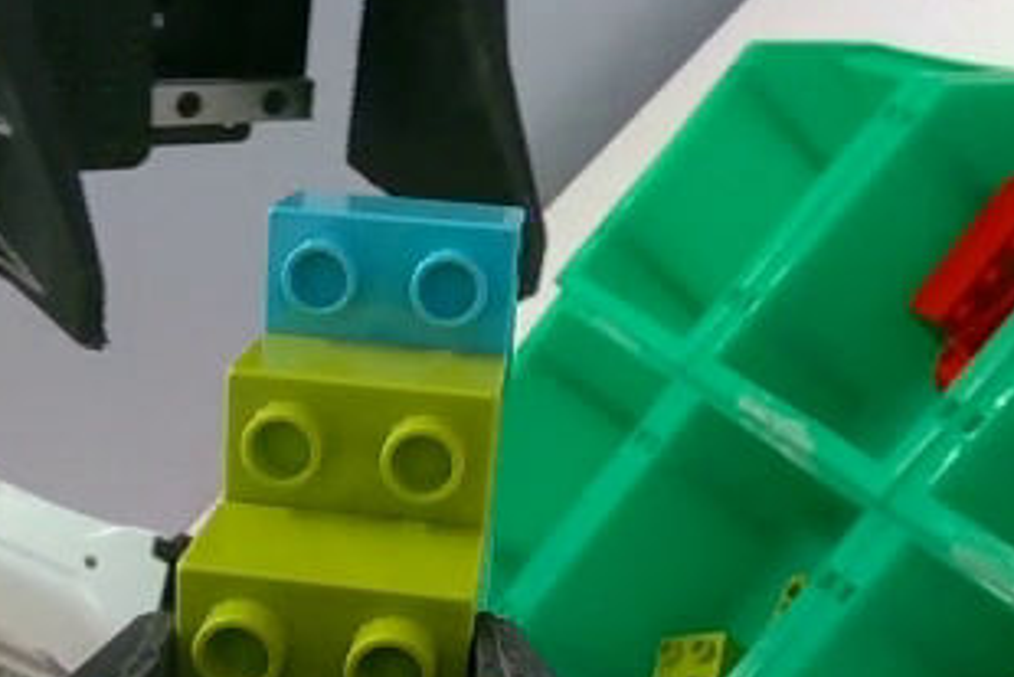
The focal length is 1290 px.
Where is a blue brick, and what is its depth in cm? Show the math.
Pixel: (364, 269)
Endpoints: (269, 260), (513, 282)
Size in the image = sqrt((513 - 269)^2 + (282 - 260)^2) = 245 px
True size ≈ 3.0 cm
Depth = focal length * true size / size in the image = 1290 * 3.0 / 245 = 15.8 cm
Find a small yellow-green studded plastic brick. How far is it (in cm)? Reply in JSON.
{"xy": [322, 623], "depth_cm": 13.4}
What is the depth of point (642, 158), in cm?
75.6
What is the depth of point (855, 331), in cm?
49.9
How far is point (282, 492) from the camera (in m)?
0.147
